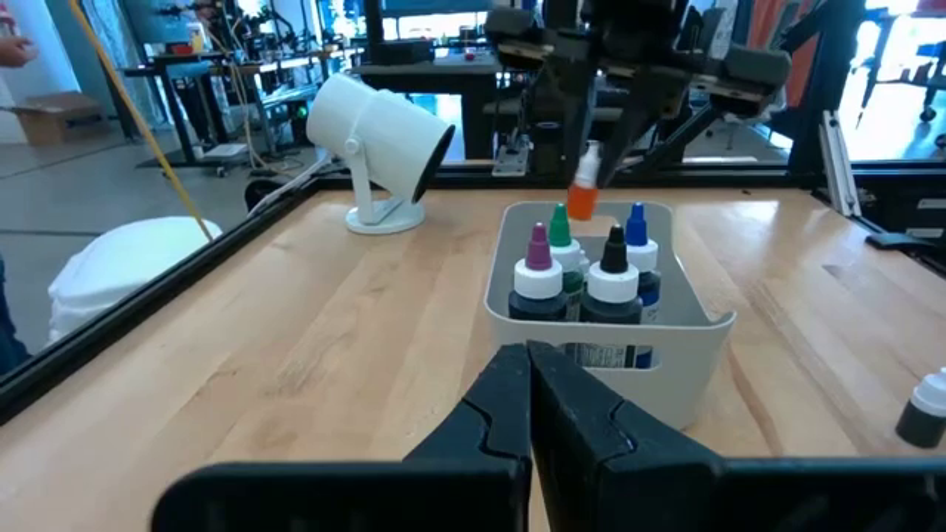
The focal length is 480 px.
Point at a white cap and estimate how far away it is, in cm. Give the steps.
Position in the image: (537, 282)
Edge pixels: (515, 279), (562, 279)
Size in pixels = 562 − 515 = 47 px
Physical size ≈ 2.6 cm
Depth = focal length × physical size ÷ size in pixels = 480 × 2.6 ÷ 47 = 26.6 cm
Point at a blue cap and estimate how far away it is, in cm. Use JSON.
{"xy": [636, 228], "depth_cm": 28.5}
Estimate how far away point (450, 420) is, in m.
0.070
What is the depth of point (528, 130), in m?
0.720
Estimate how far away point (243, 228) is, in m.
0.603
